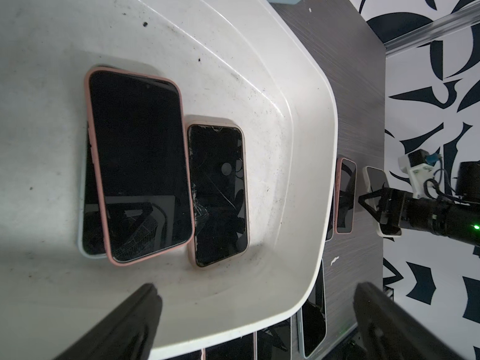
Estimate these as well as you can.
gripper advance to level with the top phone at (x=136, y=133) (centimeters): 11.1
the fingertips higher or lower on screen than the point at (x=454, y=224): lower
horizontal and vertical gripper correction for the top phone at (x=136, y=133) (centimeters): 9.7 left, 4.1 up
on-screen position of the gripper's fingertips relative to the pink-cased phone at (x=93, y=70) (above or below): below
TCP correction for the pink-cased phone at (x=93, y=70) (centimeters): 12.1 left, 8.5 up
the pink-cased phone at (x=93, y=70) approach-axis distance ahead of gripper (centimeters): 11.5
